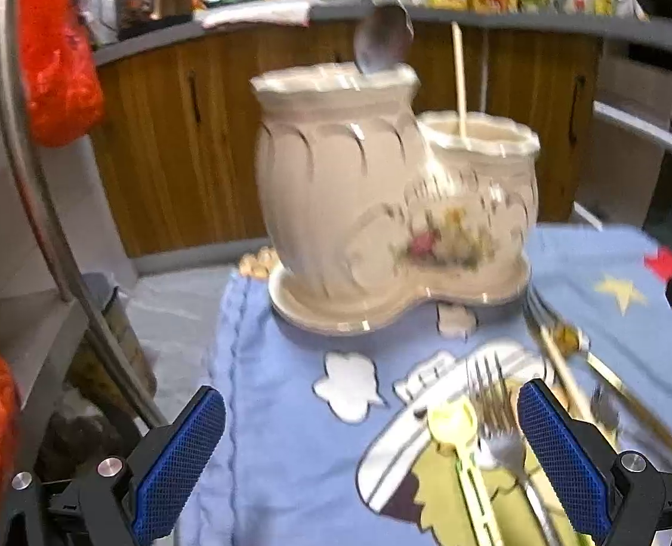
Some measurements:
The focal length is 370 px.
**Question:** I need to know: is the surface at (98, 204) nearer the camera than the surface at (500, 475) is?
**Answer:** no

**Question:** how far away is the surface at (557, 329) from the camera in this shot
Measure in cm. Reply in plain English.
**Answer:** 21.2 centimeters, roughly.

**Question:** Find the distance between the surface at (459, 122) and the camera. Measure in cm. Reply in plain English.
**Answer:** The depth is 22.5 centimeters.

**Question:** So how far away from us is the surface at (456, 227) in this picture, in cm? Reply in plain English.
**Answer:** Close to 19.3 centimeters.

**Question:** Could you estimate how far the surface at (278, 377) is from the camera, in cm? Reply in plain English.
**Answer:** Looks like 20.4 centimeters.

**Question:** What's the depth to the surface at (511, 177), in cm? Reply in plain English.
**Answer:** The surface at (511, 177) sits about 18.0 centimeters away.

**Question:** Find the real distance, not the image one, between the surface at (459, 122) and the surface at (278, 377). Measure in cm. Reply in plain English.
**Answer:** I'd say 20.1 centimeters.

